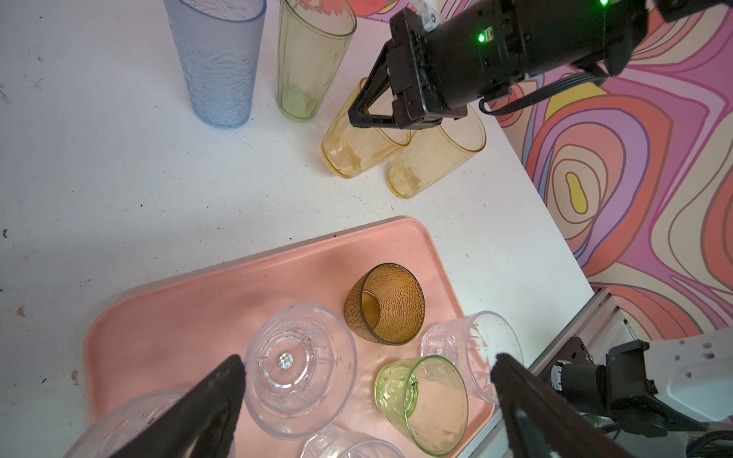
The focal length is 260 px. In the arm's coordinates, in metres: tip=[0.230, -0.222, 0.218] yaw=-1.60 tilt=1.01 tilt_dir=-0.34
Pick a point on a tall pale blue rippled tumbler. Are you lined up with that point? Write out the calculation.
Tall pale blue rippled tumbler: at (217, 27)
Going straight down, the gripper lands at: (277, 368)
Gap right in the image: about -0.105 m
Gap up in the image: about 0.239 m
Image right, in the arm's axes = (cos(yaw), sin(yaw)) = (cos(-1.60), sin(-1.60)) = (-0.029, -1.000)
Image up, in the arm's axes = (-sin(yaw), cos(yaw)) = (1.000, -0.029)
Move = gap right * image right + gap up * image up = -0.105 * (-0.029, -1.000) + 0.239 * (1.000, -0.029) = (0.242, 0.098) m
Goal = tip + move = (0.230, -0.222) + (0.242, 0.098) = (0.472, -0.124) m
Length of the move = sqrt(0.242^2 + 0.098^2) = 0.261 m
Lined up (within 0.02 m)? 0.261 >= 0.02, so no
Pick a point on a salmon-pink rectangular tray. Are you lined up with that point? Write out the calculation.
Salmon-pink rectangular tray: at (166, 333)
Going straight down, the gripper lands at: (277, 368)
Gap right in the image: about -0.100 m
Gap up in the image: about 0.027 m
Image right, in the arm's axes = (cos(yaw), sin(yaw)) = (cos(-1.60), sin(-1.60)) = (-0.029, -1.000)
Image up, in the arm's axes = (-sin(yaw), cos(yaw)) = (1.000, -0.029)
Move = gap right * image right + gap up * image up = -0.100 * (-0.029, -1.000) + 0.027 * (1.000, -0.029) = (0.030, 0.099) m
Goal = tip + move = (0.230, -0.222) + (0.030, 0.099) = (0.260, -0.123) m
Length of the move = sqrt(0.030^2 + 0.099^2) = 0.103 m
Lined up (within 0.02 m)? 0.103 >= 0.02, so no
